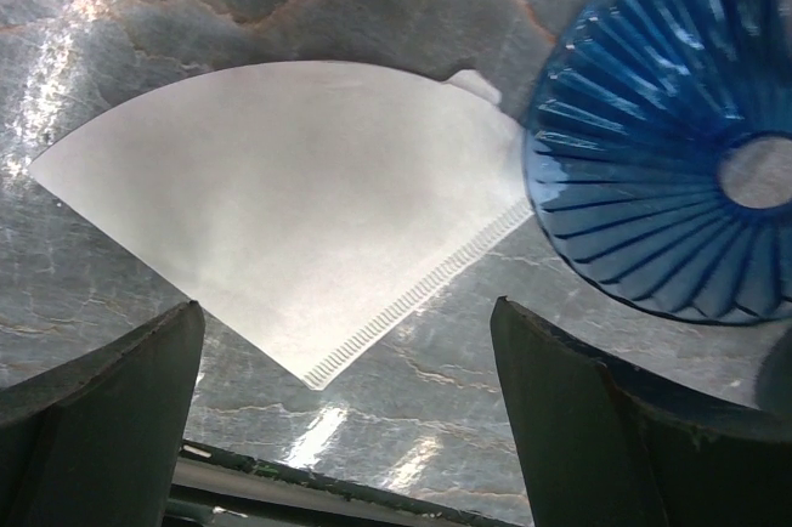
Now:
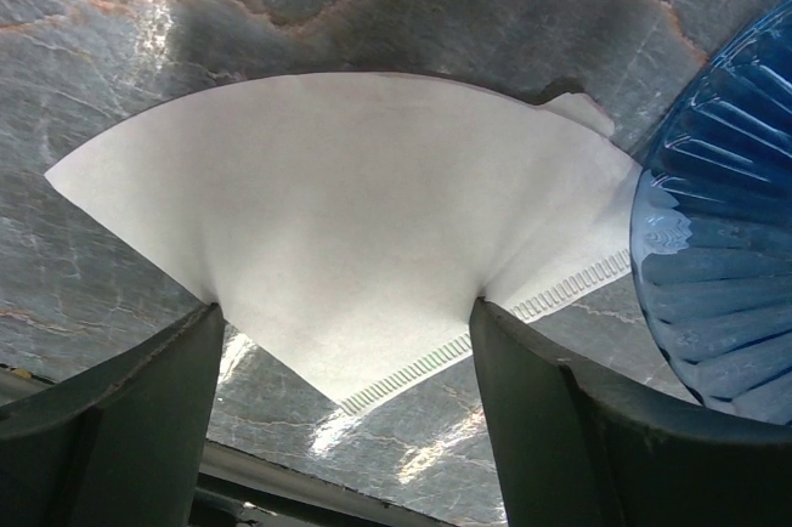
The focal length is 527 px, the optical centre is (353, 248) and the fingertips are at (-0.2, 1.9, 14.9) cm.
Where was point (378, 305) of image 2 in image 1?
[332, 271]
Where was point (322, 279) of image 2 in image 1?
[282, 250]
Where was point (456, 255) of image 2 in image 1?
[392, 217]
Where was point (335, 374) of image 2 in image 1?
[298, 346]
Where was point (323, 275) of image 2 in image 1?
[283, 246]
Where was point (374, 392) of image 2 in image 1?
[333, 361]
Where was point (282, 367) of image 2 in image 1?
[248, 345]
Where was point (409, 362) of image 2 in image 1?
[362, 325]
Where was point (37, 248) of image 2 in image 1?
[11, 243]
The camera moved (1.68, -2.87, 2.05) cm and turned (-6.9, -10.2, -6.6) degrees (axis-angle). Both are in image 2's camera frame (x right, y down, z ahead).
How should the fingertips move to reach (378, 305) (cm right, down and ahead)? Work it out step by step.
Match in image 1: (332, 271)
Lens distortion: small
Without the rotation = (332, 271) rotated by (6.9, 10.2, 6.6) degrees = (427, 210)
Shift in y = 210 - 305 = -95 px
Pixels from centre = 210 - 248 = -38 px
Depth = (focal length · move down - pixels from centre · move ahead) / shift = (527 · (-2.87) - (-38) · 2.05) / (-95) = (-1512.49 - (-77.9)) / (-95) = -1434.59 / (-95) = 15.1 cm
Right of the camera = (x - centre x) · depth / focal length = (378 - 353) · 15.1 / 527 = 0.7 cm
Down from the camera = (y - centre y) · depth / focal length = (305 - 248) · 15.1 / 527 = 1.6 cm
From the fingertips = (right, down, depth) - fingertips = (0.7, 1.6, 15.1) - (-0.2, 1.9, 14.9) = (0.9, -0.3, 0.2) cm
If I closed now, would that point be between the fingertips? yes
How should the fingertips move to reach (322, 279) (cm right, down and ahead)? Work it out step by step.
Match in image 1: (282, 250)
Lens distortion: small
Without the rotation = (282, 250) rotated by (6.9, 10.2, 6.6) degrees = (380, 184)
Shift in y = 184 - 279 = -95 px
Pixels from centre = 184 - 248 = -64 px
Depth = (focal length · move down - pixels from centre · move ahead) / shift = (527 · (-2.87) - (-64) · 2.05) / (-95) = (-1512.49 - (-131.2)) / (-95) = -1381.29 / (-95) = 14.5 cm
Right of the camera = (x - centre x) · depth / focal length = (322 - 353) · 14.5 / 527 = -0.9 cm
Down from the camera = (y - centre y) · depth / focal length = (279 - 248) · 14.5 / 527 = 0.9 cm
From the fingertips = (right, down, depth) - fingertips = (-0.9, 0.9, 14.5) - (-0.2, 1.9, 14.9) = (-0.7, -1.0, -0.4) cm
If I closed now, would that point be between the fingertips? maybe
